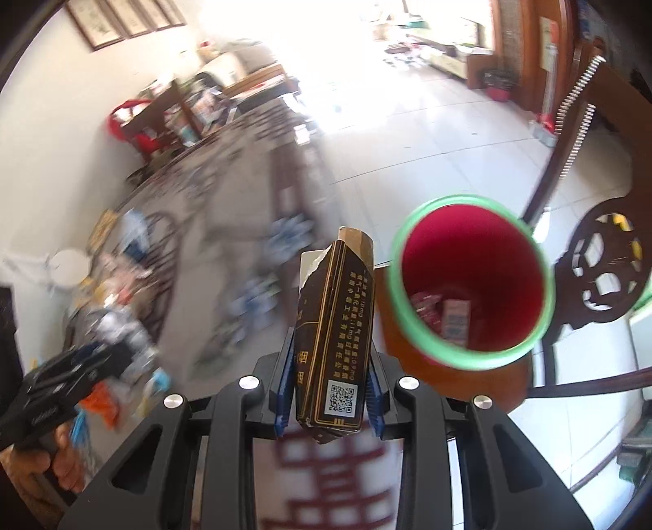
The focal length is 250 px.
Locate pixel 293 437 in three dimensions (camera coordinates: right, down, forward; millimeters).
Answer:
(-30, 149, 194)

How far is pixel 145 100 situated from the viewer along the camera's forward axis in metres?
0.865

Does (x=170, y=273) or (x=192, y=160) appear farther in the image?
(x=192, y=160)

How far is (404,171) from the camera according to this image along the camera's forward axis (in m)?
1.284

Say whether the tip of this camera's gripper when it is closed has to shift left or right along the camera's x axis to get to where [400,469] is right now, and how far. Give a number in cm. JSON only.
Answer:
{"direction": "right", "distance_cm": 6.0}

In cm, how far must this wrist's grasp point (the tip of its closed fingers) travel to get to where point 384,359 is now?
4.2

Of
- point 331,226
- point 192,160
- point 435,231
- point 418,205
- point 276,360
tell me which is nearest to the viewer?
point 276,360

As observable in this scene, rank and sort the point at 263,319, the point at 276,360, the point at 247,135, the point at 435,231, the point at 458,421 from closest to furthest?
the point at 458,421 → the point at 276,360 → the point at 263,319 → the point at 435,231 → the point at 247,135

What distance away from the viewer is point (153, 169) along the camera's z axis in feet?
2.398

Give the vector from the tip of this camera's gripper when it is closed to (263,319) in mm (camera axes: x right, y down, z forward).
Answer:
(-69, 11, 130)

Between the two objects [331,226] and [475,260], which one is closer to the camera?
[331,226]

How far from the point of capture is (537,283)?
0.270 metres

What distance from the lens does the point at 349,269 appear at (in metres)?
0.103

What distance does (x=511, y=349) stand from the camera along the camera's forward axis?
223 millimetres

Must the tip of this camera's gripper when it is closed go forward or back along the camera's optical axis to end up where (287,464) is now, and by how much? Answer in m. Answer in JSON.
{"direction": "forward", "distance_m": 0.052}

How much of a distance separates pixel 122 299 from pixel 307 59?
14.035ft

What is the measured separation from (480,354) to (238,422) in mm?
268

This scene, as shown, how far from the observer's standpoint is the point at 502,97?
1.304m

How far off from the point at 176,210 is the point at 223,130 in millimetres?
287

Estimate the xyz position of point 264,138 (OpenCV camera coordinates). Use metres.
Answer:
(-0.125, -0.276, 0.443)

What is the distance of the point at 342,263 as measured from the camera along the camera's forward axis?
0.337 feet

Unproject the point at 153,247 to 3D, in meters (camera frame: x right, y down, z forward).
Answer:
(-0.341, -0.053, 0.408)

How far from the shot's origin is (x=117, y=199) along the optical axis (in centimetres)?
81.6

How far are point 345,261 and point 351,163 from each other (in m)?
1.500

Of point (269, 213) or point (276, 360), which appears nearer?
point (276, 360)

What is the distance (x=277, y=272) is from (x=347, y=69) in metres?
3.226

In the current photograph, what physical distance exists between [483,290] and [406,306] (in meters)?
0.272
